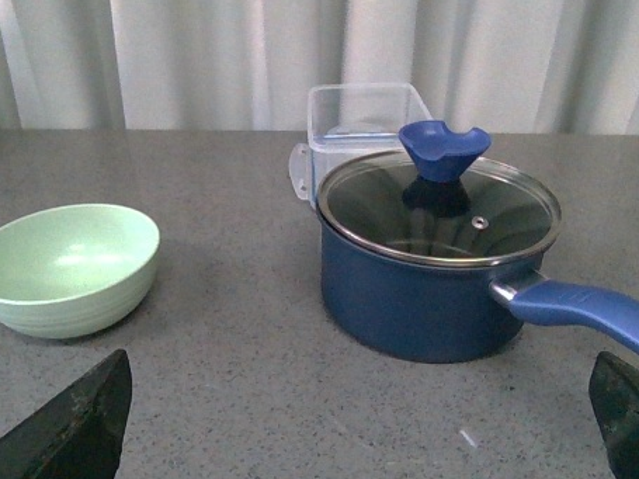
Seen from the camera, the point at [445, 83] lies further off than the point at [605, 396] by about sixty-eight centimetres.
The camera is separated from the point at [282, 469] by thirty-one centimetres.
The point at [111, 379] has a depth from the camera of nine centimetres.
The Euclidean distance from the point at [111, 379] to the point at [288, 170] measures fifty-nine centimetres.
